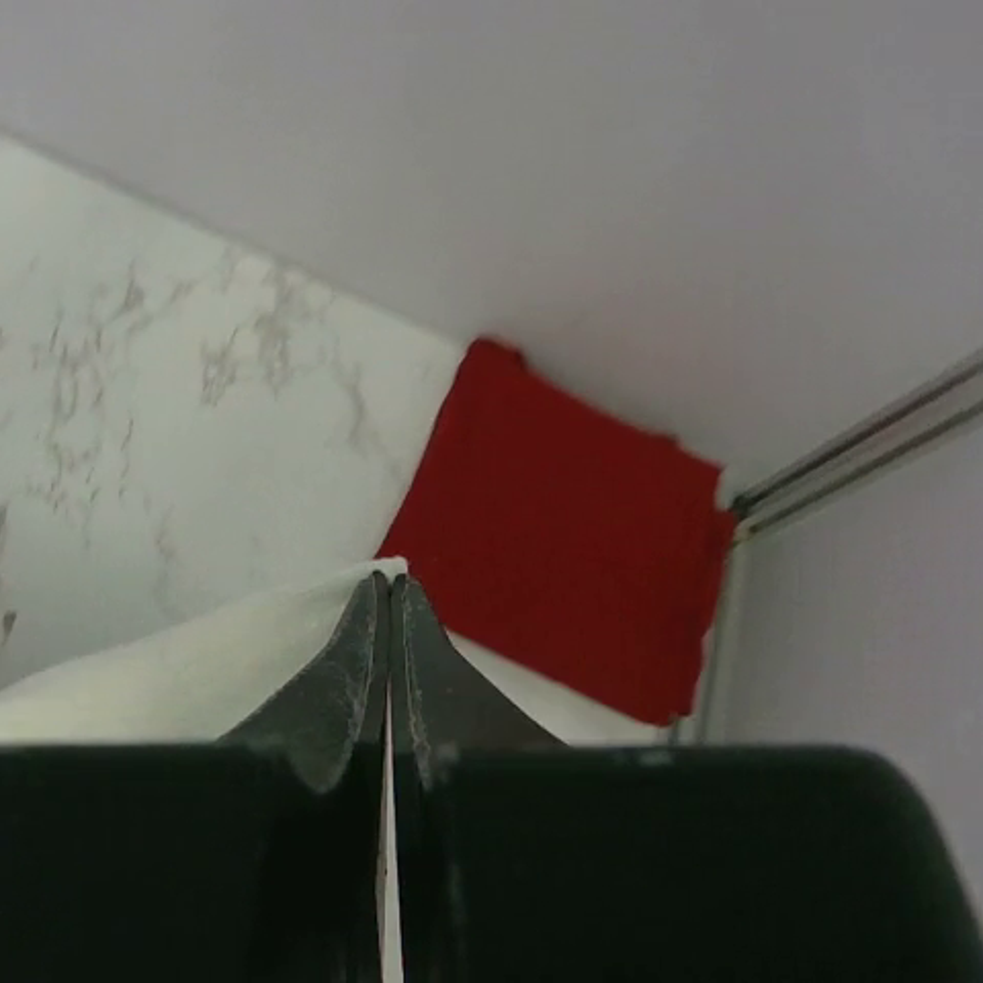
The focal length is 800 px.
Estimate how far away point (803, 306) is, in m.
0.484
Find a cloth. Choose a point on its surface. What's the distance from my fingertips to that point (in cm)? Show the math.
Where the fingertips would meet: at (391, 605), depth ≈ 14.9 cm
Cloth: at (562, 533), depth ≈ 54.5 cm
Ahead = object depth - fingertip depth = 54.5 - 14.9 = 39.6 cm
Right of the fingertips ≈ 11.1 cm
Down from the fingertips ≈ 0.6 cm
Total distance = √(ahead² + right² + down²) = √(39.6² + 11.1² + 0.6²) = 41.1 cm
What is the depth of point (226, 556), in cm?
50.6
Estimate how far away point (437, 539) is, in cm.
52.0
